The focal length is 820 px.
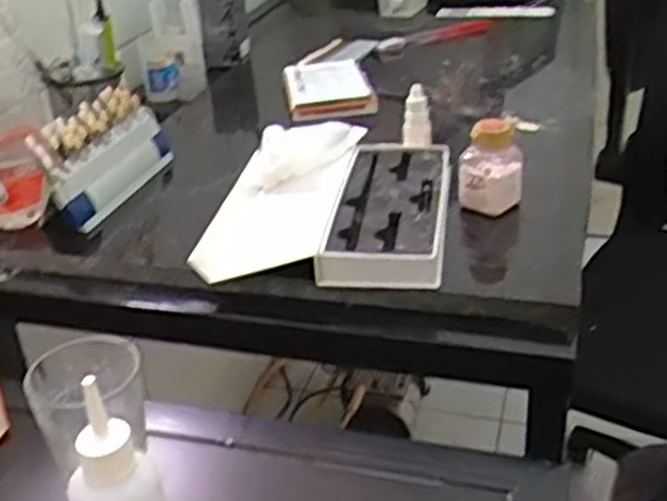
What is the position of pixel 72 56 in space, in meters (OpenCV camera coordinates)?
(-0.285, -0.212, 0.890)

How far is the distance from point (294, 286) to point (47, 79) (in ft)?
1.270

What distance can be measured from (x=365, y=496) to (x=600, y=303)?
3.114 ft

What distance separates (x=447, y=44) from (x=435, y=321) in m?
0.719

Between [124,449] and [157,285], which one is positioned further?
[157,285]

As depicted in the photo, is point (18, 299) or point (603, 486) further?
point (603, 486)

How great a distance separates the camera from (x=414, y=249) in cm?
60.4

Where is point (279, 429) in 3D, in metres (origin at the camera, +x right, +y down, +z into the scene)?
(-0.037, 0.124, 0.570)

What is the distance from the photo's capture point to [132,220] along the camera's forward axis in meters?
0.755

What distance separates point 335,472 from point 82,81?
1.690ft

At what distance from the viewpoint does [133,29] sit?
1.047 m

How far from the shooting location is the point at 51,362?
1.694ft

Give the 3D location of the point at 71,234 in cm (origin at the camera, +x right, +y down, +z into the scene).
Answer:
(-23.2, -1.4, 72.1)

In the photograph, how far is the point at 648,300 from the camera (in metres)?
1.335

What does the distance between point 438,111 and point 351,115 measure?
3.87 inches

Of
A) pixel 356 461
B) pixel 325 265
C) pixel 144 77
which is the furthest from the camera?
pixel 144 77

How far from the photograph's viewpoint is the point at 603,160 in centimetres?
129.0

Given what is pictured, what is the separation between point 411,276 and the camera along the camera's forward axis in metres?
0.596

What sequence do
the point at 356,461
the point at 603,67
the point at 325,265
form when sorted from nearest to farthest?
the point at 356,461 < the point at 325,265 < the point at 603,67

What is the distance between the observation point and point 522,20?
1.304 m

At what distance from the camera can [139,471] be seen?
1.381 feet

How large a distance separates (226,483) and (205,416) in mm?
66

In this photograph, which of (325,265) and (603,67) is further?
(603,67)
